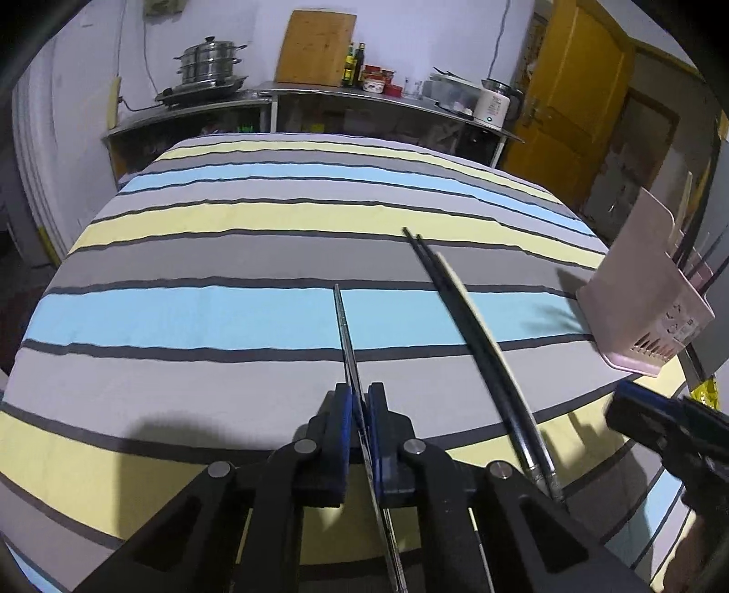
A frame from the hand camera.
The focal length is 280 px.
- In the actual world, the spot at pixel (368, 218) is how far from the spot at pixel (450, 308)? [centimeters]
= 10.6
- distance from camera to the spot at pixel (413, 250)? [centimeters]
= 20.8
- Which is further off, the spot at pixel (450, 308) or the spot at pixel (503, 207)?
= spot at pixel (503, 207)
